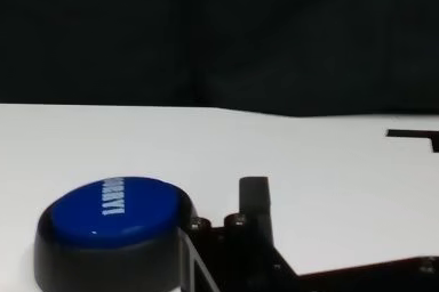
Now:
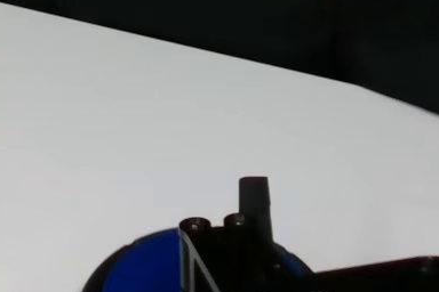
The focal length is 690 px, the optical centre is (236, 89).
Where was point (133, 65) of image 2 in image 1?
[45, 121]
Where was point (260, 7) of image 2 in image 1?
[134, 64]
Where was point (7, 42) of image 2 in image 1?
out of view
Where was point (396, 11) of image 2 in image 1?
[228, 49]
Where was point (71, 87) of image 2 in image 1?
[0, 141]
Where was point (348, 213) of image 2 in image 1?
[209, 175]
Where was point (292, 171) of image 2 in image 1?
[170, 161]
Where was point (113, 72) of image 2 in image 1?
[30, 128]
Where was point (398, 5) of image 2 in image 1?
[229, 44]
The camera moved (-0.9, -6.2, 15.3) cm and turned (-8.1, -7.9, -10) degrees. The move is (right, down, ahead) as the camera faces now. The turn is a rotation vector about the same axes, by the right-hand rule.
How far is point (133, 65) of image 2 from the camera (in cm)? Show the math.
In image 1: (45, 121)
Lens distortion: small
Corrected for the turn = (45, 121) rotated by (8.1, 7.9, 10) degrees = (149, -1)
Shift in y = -1 − 65 = -66 px
Pixels from centre = -1 − 89 = -90 px
Depth = (focal length × move down − pixels from centre × move ahead) ÷ shift = (690 × (-6.2) − (-90) × 15.3) ÷ (-66) = (-4278 − (-1377)) ÷ (-66) = -2901 ÷ (-66) = 44.0 cm
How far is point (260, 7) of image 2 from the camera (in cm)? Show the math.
In image 1: (134, 64)
Lens distortion: small
Corrected for the turn = (134, 64) rotated by (8.1, 7.9, 10) degrees = (243, -43)
Shift in y = -43 − 7 = -50 px
Pixels from centre = -43 − 89 = -132 px
Depth = (focal length × move down − pixels from centre × move ahead) ÷ shift = (690 × (-6.2) − (-132) × 15.3) ÷ (-50) = (-4278 − (-2019.6)) ÷ (-50) = -2258.4 ÷ (-50) = 45.2 cm
